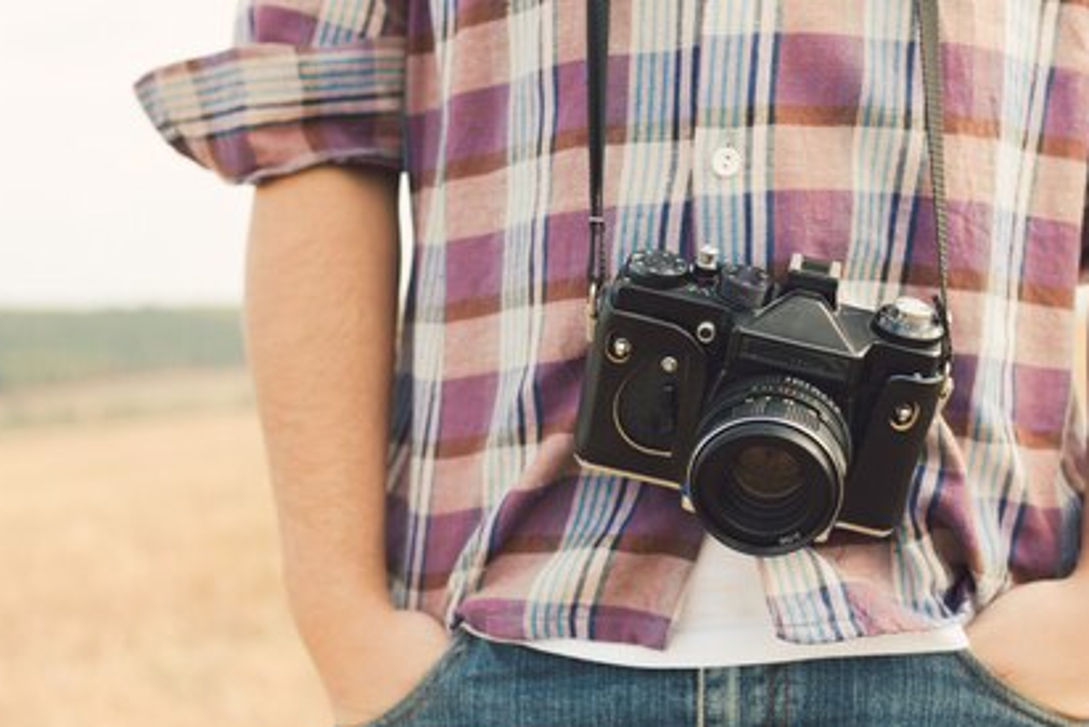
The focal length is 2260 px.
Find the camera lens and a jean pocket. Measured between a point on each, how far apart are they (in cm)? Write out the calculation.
Camera lens: at (770, 463), depth ~ 86.4 cm
Jean pocket: at (1021, 699), depth ~ 92.1 cm
Offset in the image plane ~ 14.2 cm
Depth offset = 92.1 - 86.4 = 5.7 cm
Distance = sqrt(offset in the image plane**2 + depth offset**2) = sqrt(14.2**2 + 5.7**2) = 15.3 cm
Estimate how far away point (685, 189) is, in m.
0.908
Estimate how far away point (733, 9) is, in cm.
89.3
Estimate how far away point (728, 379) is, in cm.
89.1
